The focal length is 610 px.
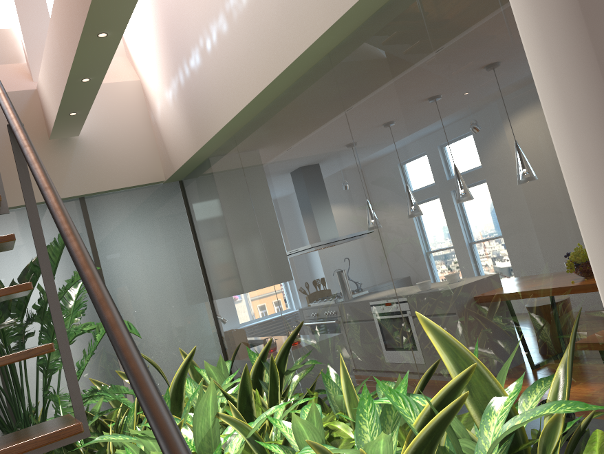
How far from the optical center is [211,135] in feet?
12.2

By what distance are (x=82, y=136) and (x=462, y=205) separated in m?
3.19

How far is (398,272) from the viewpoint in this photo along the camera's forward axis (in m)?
2.64

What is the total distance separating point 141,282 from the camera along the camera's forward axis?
456cm

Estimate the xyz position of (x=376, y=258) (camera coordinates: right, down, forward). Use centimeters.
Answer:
(34, 14, 276)

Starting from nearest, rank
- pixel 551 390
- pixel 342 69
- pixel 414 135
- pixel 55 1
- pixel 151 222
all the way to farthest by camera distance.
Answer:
pixel 551 390 < pixel 414 135 < pixel 342 69 < pixel 55 1 < pixel 151 222

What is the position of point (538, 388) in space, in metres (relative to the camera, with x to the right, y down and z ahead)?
(0.73, 0.49, 1.90)

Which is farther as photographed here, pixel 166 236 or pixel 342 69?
pixel 166 236

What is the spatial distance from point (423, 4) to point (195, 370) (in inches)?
115

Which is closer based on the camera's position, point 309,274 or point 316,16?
point 316,16

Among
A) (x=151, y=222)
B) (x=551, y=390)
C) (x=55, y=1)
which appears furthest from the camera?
(x=151, y=222)

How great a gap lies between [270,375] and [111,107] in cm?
272

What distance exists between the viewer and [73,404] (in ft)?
4.31

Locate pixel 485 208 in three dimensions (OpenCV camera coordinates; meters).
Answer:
(0.64, -0.07, 2.14)

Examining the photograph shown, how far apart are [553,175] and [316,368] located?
6.52ft

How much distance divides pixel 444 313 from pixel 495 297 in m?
0.30

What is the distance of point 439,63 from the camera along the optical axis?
218cm

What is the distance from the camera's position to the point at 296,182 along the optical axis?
3241 millimetres

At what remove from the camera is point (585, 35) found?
0.66m

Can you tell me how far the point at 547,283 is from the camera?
1.98 metres

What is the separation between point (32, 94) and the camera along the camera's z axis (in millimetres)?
4347

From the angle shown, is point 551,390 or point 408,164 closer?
point 551,390

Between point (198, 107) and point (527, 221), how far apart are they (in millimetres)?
2408
